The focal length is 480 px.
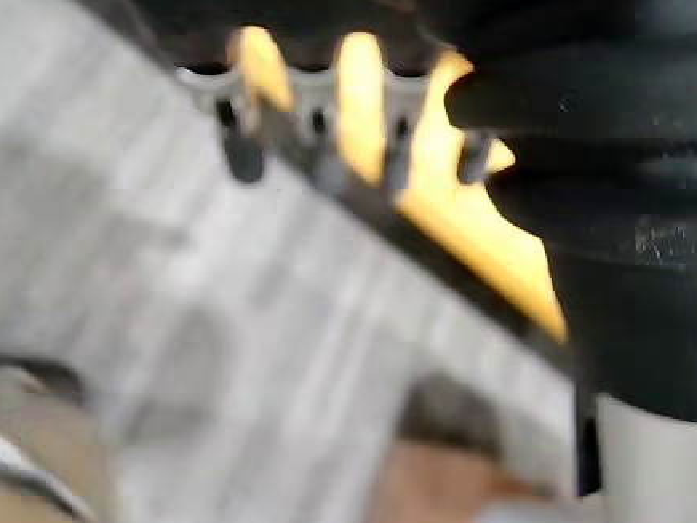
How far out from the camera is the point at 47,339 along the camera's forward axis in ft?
1.50

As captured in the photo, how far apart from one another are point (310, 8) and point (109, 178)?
0.49 meters

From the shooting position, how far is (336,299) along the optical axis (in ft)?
2.09

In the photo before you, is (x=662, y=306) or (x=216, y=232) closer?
(x=662, y=306)

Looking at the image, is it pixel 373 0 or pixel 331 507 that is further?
pixel 331 507

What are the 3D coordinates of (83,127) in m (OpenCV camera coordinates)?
(-0.275, -0.140, 0.509)

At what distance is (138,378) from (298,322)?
0.638 feet

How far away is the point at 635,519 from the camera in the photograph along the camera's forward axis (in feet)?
0.24

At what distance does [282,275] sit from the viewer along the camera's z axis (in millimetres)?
602

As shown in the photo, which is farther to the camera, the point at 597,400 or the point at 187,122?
the point at 187,122

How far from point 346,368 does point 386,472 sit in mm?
139

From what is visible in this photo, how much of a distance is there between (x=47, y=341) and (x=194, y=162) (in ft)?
0.81

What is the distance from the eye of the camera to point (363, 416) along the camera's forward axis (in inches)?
24.85

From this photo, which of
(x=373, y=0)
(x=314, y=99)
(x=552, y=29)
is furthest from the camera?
(x=314, y=99)

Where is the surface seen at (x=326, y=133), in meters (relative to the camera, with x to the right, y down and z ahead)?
(-0.007, -0.044, 0.168)

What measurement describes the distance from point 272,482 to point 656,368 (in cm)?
56.0

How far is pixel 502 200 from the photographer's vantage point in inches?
2.70

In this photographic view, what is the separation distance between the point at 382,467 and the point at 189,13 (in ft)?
2.00

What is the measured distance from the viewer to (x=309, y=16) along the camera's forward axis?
0.09m

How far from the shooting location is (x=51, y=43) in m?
0.51

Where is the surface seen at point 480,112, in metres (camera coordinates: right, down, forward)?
(0.017, -0.019, 0.064)

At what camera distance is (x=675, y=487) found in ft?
0.22

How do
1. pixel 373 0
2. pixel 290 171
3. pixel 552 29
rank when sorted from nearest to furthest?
pixel 552 29, pixel 373 0, pixel 290 171
